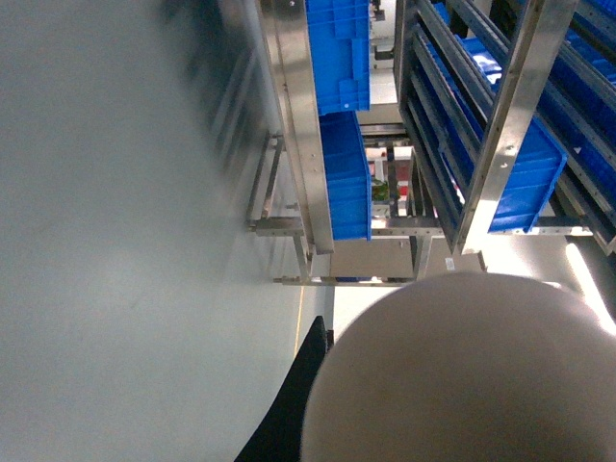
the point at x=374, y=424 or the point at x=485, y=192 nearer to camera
the point at x=374, y=424
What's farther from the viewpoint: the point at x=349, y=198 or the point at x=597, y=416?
the point at x=349, y=198
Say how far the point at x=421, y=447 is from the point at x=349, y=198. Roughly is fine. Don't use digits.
one hundred twenty-six centimetres
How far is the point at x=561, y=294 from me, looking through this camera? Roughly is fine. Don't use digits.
nine centimetres
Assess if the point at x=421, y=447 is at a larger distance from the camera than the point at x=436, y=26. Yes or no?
no
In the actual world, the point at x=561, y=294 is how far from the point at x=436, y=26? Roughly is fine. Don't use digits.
one hundred sixty-two centimetres
